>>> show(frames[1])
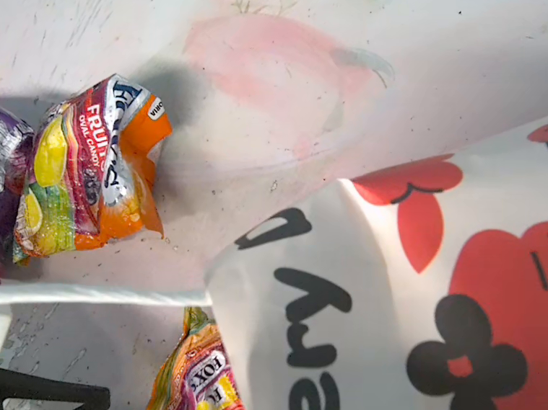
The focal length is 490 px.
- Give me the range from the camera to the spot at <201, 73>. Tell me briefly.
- Somewhere near 16.1 inches.
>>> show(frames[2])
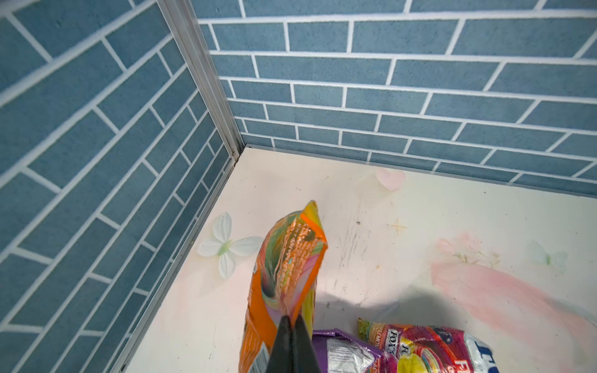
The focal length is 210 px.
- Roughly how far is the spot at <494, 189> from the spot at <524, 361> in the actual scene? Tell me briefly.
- Around 9.3 inches.
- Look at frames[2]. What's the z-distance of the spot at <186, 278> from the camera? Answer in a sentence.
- The depth is 13.5 inches.
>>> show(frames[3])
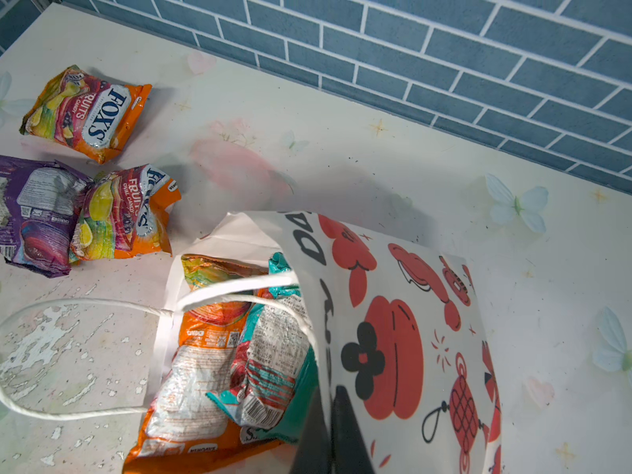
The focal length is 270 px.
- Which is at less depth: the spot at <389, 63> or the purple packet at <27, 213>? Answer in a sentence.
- The purple packet at <27, 213> is the nearer one.
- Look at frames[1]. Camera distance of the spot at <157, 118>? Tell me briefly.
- Roughly 14.1 inches.
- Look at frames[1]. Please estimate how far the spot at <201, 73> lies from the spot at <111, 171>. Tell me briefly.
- Close to 4.9 inches.
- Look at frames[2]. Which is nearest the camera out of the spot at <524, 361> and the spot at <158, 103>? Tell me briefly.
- The spot at <524, 361>, it seems.
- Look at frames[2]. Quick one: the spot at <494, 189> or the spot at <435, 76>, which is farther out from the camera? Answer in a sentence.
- The spot at <494, 189> is further.
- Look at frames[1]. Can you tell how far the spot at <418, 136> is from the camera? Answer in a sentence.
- It's 13.1 inches away.
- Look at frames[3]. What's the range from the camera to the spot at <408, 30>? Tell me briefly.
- Around 14.7 inches.
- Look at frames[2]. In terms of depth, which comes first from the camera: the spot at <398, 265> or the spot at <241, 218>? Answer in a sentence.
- That would be the spot at <398, 265>.
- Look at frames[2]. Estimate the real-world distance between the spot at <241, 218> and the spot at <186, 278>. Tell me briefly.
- Around 4.9 inches.
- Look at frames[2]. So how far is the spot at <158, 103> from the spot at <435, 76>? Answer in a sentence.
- I'd say 16.0 inches.
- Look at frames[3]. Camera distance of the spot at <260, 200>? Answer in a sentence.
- The spot at <260, 200> sits about 16.2 inches away.
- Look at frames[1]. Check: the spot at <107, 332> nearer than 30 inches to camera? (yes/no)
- Yes
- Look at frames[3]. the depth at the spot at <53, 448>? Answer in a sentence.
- It's 12.0 inches away.
